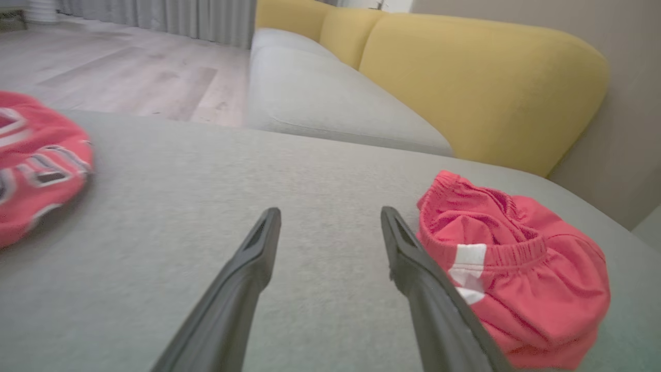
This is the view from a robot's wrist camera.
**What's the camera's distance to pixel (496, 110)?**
660 millimetres

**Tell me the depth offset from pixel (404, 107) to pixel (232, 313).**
-796 millimetres

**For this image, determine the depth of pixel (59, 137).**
216 millimetres

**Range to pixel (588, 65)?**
562 millimetres

